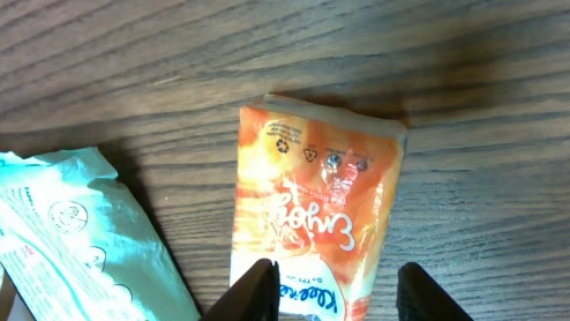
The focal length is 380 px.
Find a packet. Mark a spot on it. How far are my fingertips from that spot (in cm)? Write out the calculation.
Where the fingertips would meet: pixel (341, 281), depth ≈ 9.5 cm
Packet: pixel (320, 152), depth ≈ 11.2 cm
Forward = object depth - fingertip depth = 11.2 - 9.5 = 1.7 cm
Right of the fingertips ≈ -0.6 cm
Down from the fingertips ≈ -3.2 cm
Straight-line distance = √(forward² + right² + down²) = √(1.7² + (-0.6)² + (-3.2)²) = 3.7 cm
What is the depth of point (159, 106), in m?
0.147
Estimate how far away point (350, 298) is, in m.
0.123
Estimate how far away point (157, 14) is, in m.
0.134
